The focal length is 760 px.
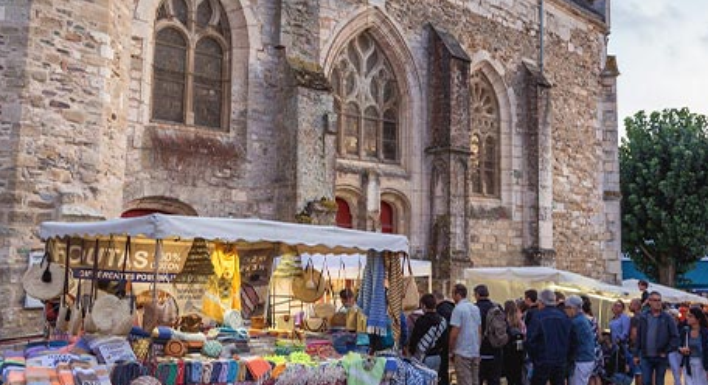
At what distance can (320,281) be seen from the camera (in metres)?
10.8

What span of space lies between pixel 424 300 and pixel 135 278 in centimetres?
349

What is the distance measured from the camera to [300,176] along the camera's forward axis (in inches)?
527

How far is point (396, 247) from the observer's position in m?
8.93

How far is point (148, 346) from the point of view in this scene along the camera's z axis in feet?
22.7

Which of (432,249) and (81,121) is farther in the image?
(432,249)

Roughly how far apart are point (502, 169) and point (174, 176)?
386 inches

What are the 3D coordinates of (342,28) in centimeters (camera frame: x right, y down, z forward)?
(-22, -331, 1541)

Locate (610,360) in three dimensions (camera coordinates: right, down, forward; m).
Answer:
(3.86, 2.54, 11.13)

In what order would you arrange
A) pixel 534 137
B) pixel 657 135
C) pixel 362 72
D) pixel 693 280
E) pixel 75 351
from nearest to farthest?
pixel 75 351 → pixel 362 72 → pixel 534 137 → pixel 657 135 → pixel 693 280

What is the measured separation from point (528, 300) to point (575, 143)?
1327 centimetres

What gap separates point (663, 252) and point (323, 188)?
18767 mm

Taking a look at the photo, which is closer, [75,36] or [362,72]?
[75,36]

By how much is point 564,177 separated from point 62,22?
15.0 m

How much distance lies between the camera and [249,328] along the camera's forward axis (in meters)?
9.22

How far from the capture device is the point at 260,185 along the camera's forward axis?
44.8ft

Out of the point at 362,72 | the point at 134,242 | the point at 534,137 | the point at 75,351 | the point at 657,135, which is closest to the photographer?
the point at 75,351

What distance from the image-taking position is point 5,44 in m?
10.3

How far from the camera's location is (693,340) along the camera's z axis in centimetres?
876

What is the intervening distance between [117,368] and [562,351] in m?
4.46

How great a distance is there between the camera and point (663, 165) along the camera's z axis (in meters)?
27.7

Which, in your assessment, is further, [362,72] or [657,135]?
[657,135]

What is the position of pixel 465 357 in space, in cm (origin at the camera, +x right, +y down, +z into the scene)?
(133, 198, 901)
